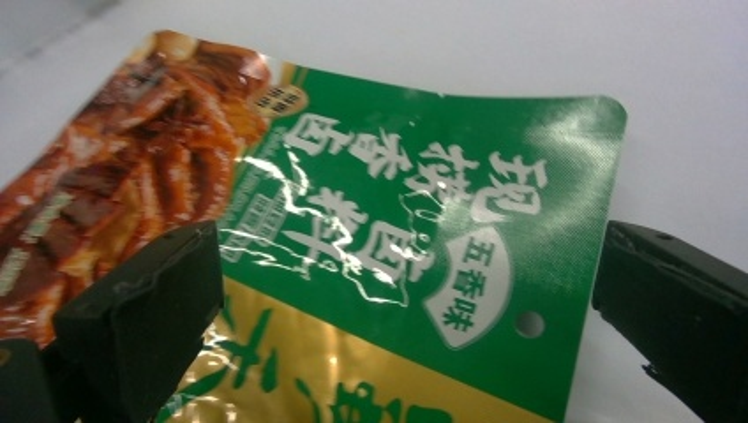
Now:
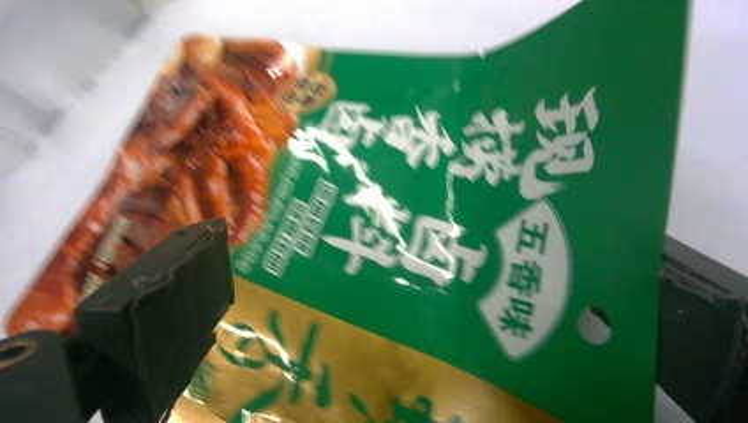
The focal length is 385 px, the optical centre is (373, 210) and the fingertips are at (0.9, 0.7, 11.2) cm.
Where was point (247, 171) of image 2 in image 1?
[213, 163]
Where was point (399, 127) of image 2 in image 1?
[364, 142]
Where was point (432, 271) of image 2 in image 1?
[383, 269]
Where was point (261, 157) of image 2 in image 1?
[229, 152]
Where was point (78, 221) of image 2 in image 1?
[0, 191]
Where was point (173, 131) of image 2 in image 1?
[133, 114]
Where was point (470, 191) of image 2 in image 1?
[422, 204]
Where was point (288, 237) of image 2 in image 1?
[247, 227]
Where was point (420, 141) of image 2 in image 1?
[381, 156]
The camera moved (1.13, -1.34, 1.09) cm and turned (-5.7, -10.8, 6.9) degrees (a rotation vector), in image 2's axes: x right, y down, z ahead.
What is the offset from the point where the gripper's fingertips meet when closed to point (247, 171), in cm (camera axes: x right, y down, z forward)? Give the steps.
In image 1: (213, 163)
Lens distortion: small
Corrected for the turn = (213, 163) rotated by (5.7, 10.8, -6.9) degrees = (285, 142)
Shift in x = 285 - 247 = 38 px
Pixels from centre = 285 - 373 = -88 px
Depth = (focal length * move right - pixels from centre * move ahead) / shift = (385 * 1.13 - (-88) * 1.09) / 38 = (435.05 - (-95.92)) / 38 = 530.97 / 38 = 14.0 cm
Right of the camera = (x - centre x) * depth / focal length = (247 - 373) * 14.0 / 385 = -4.6 cm
Down from the camera = (y - centre y) * depth / focal length = (171 - 210) * 14.0 / 385 = -1.4 cm
Offset = (right, down, depth) - fingertips = (-4.6, -1.4, 14.0) - (0.9, 0.7, 11.2) = (-5.5, -2.1, 2.8) cm
Would closing now pinch that exact spot? no
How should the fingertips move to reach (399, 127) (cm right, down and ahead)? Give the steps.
In image 1: (364, 142)
Lens distortion: small
Corrected for the turn = (364, 142) rotated by (5.7, 10.8, -6.9) degrees = (427, 98)
Shift in y = 98 - 127 = -29 px
Pixels from centre = 98 - 210 = -112 px
Depth = (focal length * move down - pixels from centre * move ahead) / shift = (385 * (-1.34) - (-112) * 1.09) / (-29) = (-515.9 - (-122.08)) / (-29) = -393.82 / (-29) = 13.6 cm
Right of the camera = (x - centre x) * depth / focal length = (399 - 373) * 13.6 / 385 = 0.9 cm
Down from the camera = (y - centre y) * depth / focal length = (127 - 210) * 13.6 / 385 = -2.9 cm
Offset = (right, down, depth) - fingertips = (0.9, -2.9, 13.6) - (0.9, 0.7, 11.2) = (0.0, -3.6, 2.4) cm
Would closing now pinch that exact spot? no
